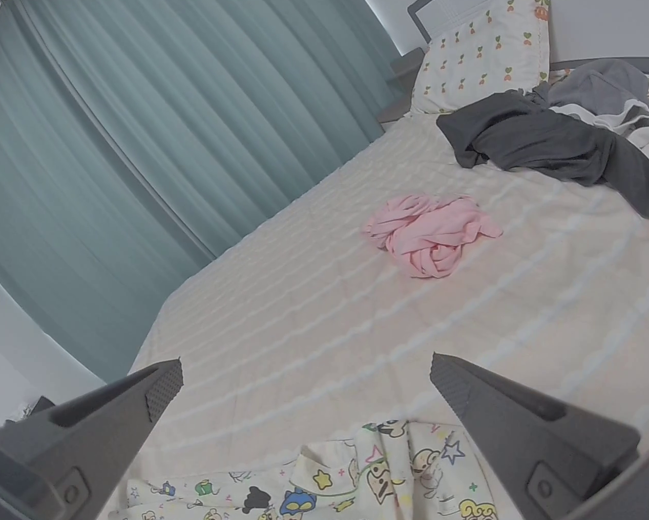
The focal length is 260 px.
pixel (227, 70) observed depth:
1.14 meters.
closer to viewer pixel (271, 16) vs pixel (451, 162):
Pixel (451, 162).
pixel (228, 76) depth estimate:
1.15 meters.
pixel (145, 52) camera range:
0.97 meters.
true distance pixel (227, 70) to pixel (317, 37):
0.55 meters.
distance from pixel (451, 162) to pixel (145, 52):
1.58 meters.
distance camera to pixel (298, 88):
1.28 meters.
